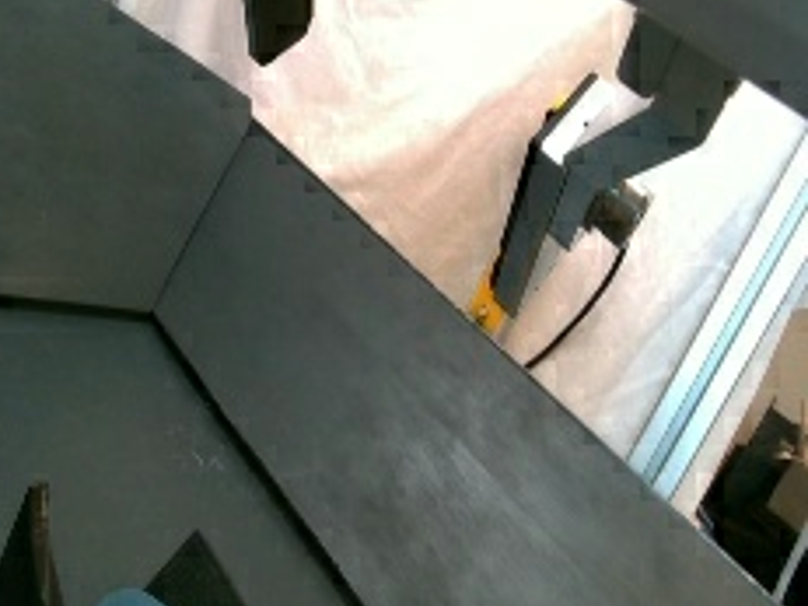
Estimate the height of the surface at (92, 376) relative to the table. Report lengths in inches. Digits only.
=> 0
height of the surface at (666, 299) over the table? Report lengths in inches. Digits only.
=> 10
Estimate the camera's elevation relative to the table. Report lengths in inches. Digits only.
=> 8
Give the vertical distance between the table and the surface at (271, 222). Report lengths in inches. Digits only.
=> 4
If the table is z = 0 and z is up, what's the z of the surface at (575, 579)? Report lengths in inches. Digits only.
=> 3
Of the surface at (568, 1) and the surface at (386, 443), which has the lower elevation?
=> surface at (386, 443)
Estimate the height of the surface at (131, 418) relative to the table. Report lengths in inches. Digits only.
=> 0
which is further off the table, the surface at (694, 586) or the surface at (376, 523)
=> surface at (694, 586)
